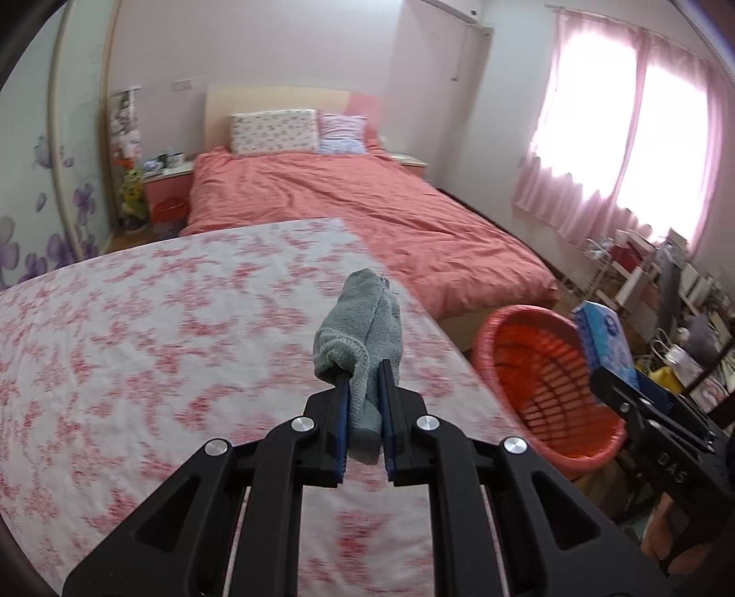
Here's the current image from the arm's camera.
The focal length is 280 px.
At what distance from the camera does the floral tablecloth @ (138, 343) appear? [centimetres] Its depth is about 22.7 centimetres.
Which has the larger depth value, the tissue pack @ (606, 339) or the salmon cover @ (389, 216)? The salmon cover sits farther back.
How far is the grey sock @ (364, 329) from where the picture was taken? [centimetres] Estimated at 13.8 centimetres.
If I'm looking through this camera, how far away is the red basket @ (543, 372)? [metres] I'd estimate 0.447 metres.
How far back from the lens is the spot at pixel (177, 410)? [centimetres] It's about 19.1 centimetres away.
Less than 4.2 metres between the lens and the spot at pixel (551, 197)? yes
